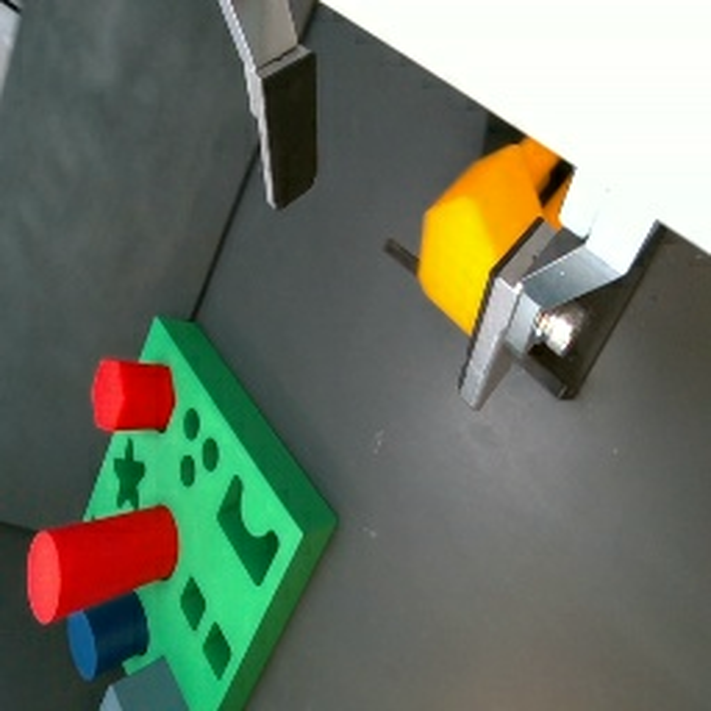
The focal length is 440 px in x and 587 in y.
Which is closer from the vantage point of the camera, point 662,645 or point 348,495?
point 662,645

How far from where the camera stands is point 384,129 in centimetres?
35.7

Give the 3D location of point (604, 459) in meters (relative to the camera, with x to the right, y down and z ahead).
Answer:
(0.158, 0.047, 0.265)

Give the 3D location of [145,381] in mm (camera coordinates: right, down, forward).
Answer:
(-177, 15, 382)

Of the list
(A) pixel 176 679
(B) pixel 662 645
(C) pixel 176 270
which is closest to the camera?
(B) pixel 662 645

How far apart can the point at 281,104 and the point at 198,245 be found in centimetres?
31.9

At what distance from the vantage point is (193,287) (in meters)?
0.45

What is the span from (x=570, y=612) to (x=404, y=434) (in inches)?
5.46

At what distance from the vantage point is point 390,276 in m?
0.35

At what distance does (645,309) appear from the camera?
25.7cm

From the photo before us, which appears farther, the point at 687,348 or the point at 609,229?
the point at 687,348

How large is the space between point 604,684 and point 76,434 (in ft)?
1.68

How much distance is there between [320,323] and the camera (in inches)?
15.03

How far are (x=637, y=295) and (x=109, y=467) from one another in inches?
18.89

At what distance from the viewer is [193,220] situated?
1.421 feet

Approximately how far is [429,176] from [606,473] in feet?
0.65

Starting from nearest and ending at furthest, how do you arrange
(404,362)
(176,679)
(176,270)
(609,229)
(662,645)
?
(609,229) → (662,645) → (404,362) → (176,679) → (176,270)

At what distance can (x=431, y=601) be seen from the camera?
1.039ft

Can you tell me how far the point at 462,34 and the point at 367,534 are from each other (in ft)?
1.01

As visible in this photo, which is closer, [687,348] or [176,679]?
[687,348]

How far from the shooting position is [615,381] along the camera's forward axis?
0.865ft

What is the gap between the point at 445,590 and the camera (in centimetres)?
31.2

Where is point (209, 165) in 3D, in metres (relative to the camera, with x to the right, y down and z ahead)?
(-0.133, -0.141, 0.420)
